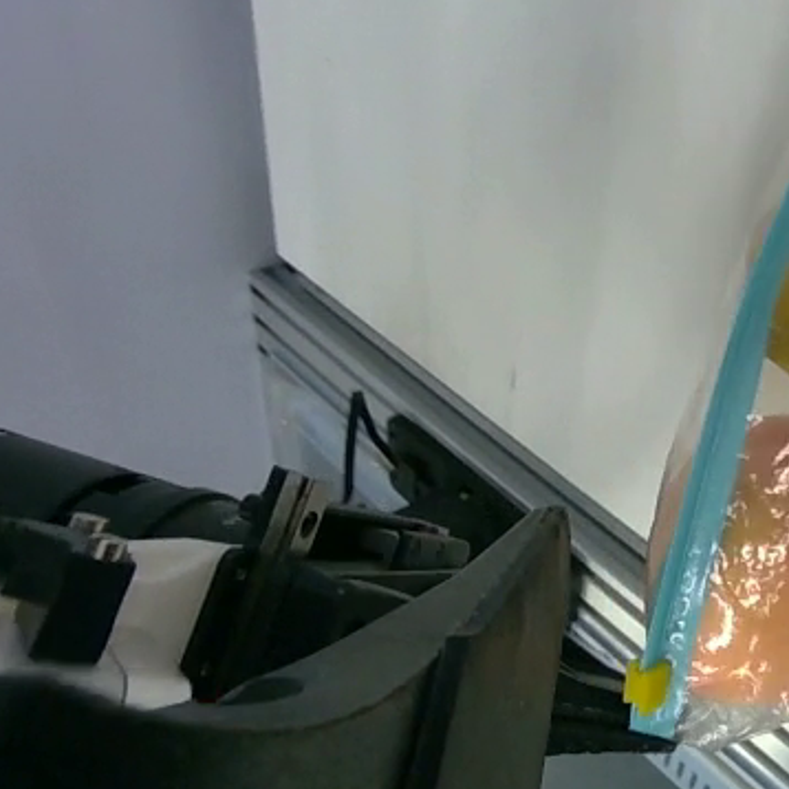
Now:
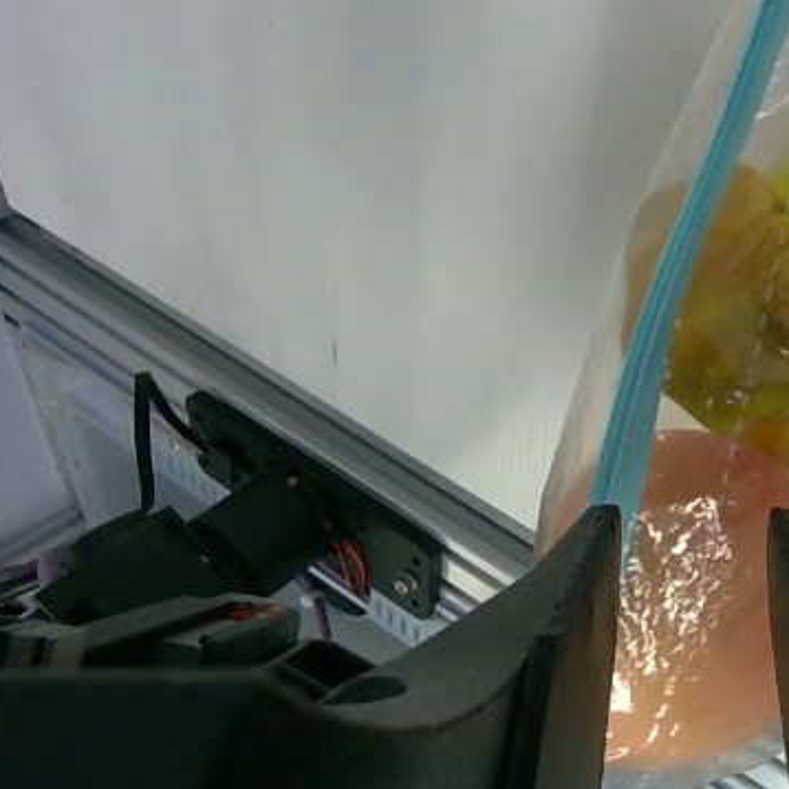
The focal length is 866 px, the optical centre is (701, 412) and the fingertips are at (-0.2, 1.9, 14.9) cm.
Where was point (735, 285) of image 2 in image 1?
out of view
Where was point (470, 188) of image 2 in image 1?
[639, 236]
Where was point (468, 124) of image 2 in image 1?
[643, 181]
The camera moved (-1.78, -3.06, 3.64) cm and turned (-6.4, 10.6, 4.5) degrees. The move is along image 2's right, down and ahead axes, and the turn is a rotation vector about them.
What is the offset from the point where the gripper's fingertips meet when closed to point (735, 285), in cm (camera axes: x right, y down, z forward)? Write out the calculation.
In image 1: out of view, so can't triangulate
Depth ≈ 16.4 cm
Right of the camera = (x − centre x) × depth ÷ focal length = (735 − 701) × 16.4 ÷ 866 = 0.6 cm
Down from the camera = (y − centre y) × depth ÷ focal length = (285 − 412) × 16.4 ÷ 866 = -2.4 cm
Offset = (right, down, depth) − fingertips = (0.6, -2.4, 16.4) − (-0.2, 1.9, 14.9) = (0.8, -4.3, 1.5) cm
Between the fingers? no
